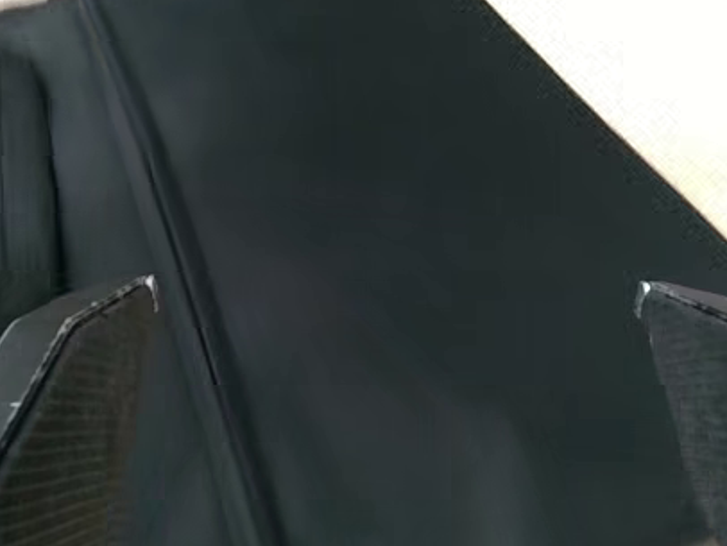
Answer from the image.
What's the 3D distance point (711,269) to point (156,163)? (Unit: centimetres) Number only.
22.2
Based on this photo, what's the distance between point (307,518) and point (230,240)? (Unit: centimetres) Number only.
10.8
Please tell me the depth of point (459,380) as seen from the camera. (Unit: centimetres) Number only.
23.0
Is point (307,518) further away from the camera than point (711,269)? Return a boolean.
false
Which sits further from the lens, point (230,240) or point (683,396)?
point (230,240)
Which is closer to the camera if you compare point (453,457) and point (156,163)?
point (453,457)
